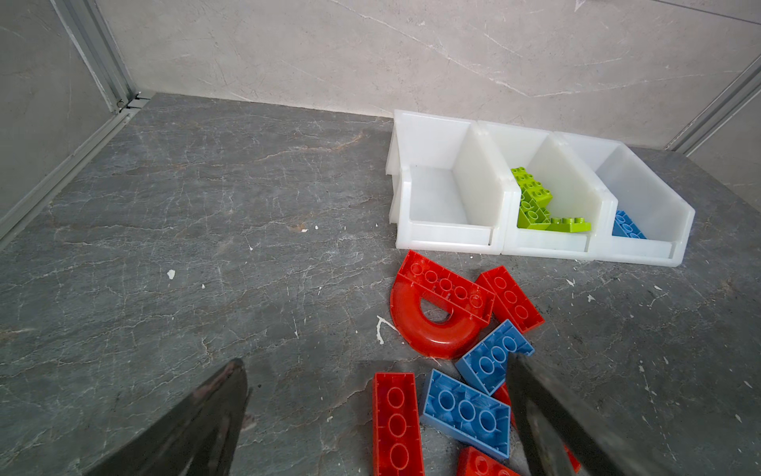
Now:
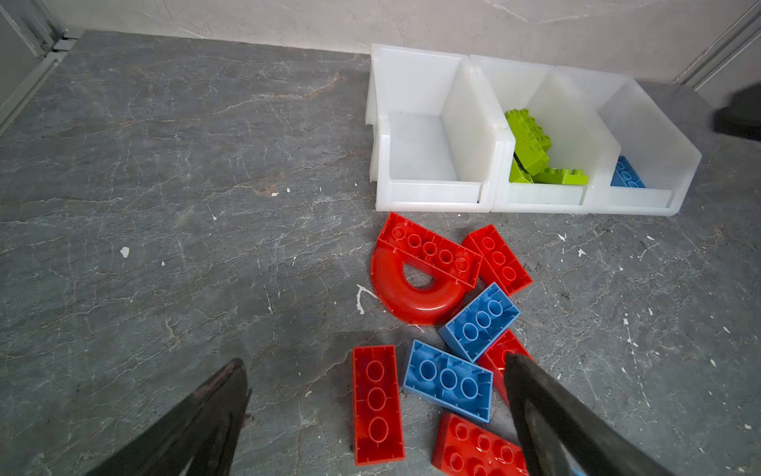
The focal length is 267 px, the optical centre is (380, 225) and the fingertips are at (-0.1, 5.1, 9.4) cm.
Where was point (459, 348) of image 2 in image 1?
[476, 381]
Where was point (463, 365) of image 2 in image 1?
[480, 398]
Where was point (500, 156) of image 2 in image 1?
[507, 204]
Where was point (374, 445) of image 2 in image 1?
[394, 472]
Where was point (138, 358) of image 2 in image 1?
[174, 372]
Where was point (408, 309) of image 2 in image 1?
[425, 341]
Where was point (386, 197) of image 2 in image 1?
[406, 236]
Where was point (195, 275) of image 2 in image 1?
[231, 298]
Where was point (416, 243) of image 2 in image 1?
[433, 279]
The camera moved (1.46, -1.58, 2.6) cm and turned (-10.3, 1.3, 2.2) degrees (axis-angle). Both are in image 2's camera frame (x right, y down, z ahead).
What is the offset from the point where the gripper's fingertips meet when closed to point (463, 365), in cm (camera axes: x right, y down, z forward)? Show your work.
Match in image 1: (480, 398)
Lens distortion: small
With the camera's turn undone = (480, 398) rotated by (10.3, -1.3, -2.2) degrees = (470, 332)
Parallax in y = 332 - 365 = -33 px
Pixels from centre = 332 - 225 = 107 px
Depth = (focal length * move down - pixels from centre * move ahead) / parallax = (267 * (-1.58) - 107 * 2.6) / (-33) = (-421.86 - 278.2) / (-33) = -700.06 / (-33) = 21.2 cm
Right of the camera ≈ 6.6 cm
Down from the camera ≈ 10.4 cm
Offset = (right, down, depth) - fingertips = (6.6, 10.4, 21.2) - (-0.1, 5.1, 9.4) = (6.7, 5.3, 11.8) cm
If I closed now, would that point be between the fingertips? no
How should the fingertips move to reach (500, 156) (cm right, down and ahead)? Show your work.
Match in image 1: (507, 204)
Lens distortion: small
With the camera's turn undone = (507, 204) rotated by (10.3, -1.3, -2.2) degrees = (502, 150)
Parallax in y = 150 - 156 = -6 px, too small to triangulate
Estimated depth ≈ 25.6 cm
Right of the camera ≈ 11.5 cm
Down from the camera ≈ -6.1 cm
Offset = (right, down, depth) - fingertips = (11.5, -6.1, 25.6) - (-0.1, 5.1, 9.4) = (11.6, -11.2, 16.2) cm
If I closed now, would that point be between the fingertips? no
